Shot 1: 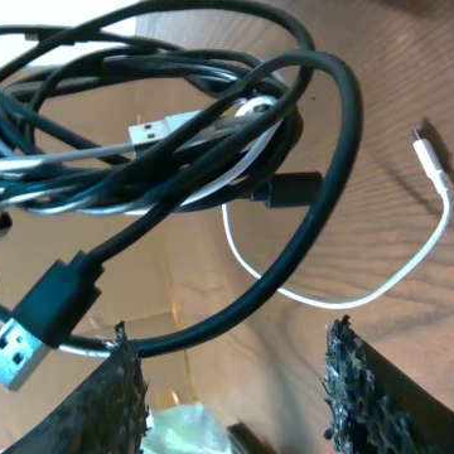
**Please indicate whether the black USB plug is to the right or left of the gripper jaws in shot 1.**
left

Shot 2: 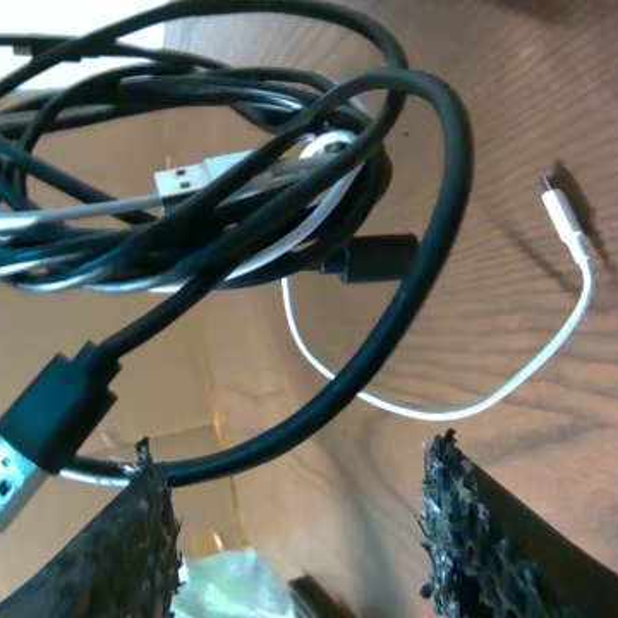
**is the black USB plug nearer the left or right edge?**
left

